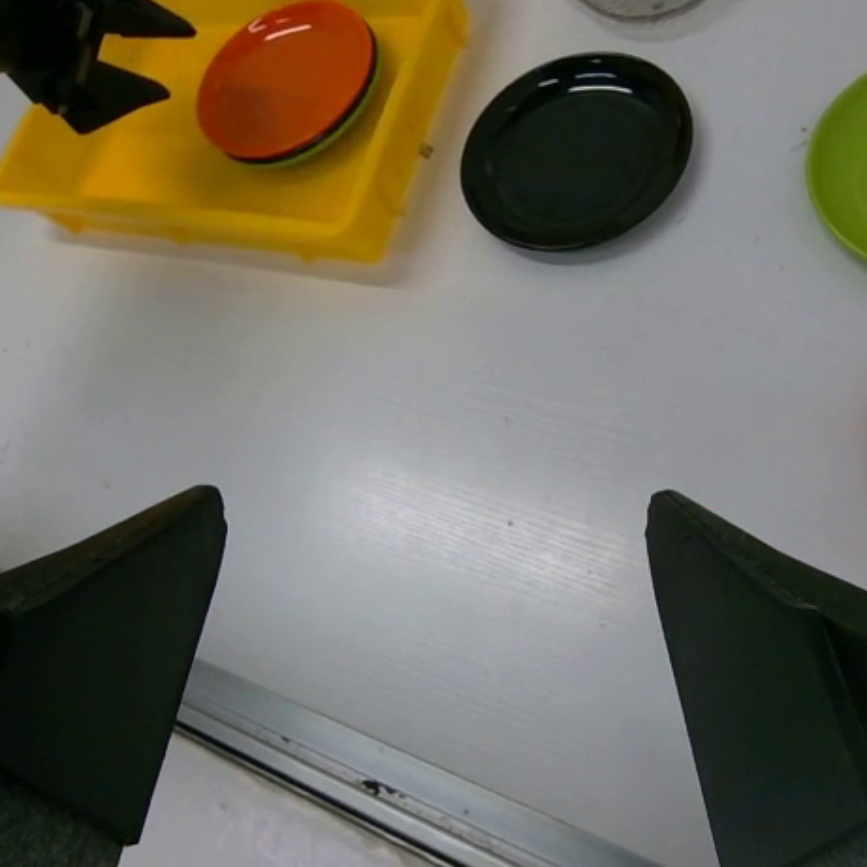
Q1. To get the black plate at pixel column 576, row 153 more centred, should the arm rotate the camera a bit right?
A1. yes

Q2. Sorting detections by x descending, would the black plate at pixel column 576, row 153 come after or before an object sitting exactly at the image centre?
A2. before

